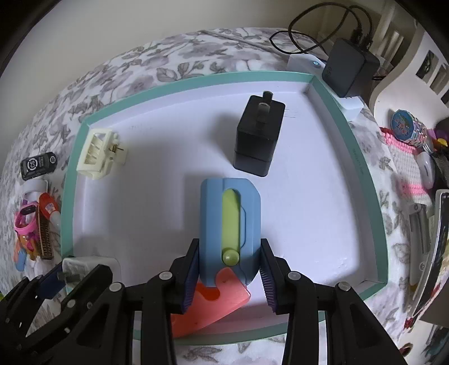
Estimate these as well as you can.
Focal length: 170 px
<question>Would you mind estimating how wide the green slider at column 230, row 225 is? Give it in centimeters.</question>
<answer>It's about 1.1 cm across.</answer>
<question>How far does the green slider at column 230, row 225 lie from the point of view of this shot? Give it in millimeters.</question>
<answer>About 105 mm.</answer>
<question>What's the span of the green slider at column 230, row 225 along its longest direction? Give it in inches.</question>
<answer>I'd guess 1.9 in.</answer>
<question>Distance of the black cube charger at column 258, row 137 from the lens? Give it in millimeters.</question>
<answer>It's about 100 mm away.</answer>
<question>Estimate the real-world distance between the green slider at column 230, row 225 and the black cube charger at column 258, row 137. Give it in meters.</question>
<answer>Best guess: 0.056 m.</answer>
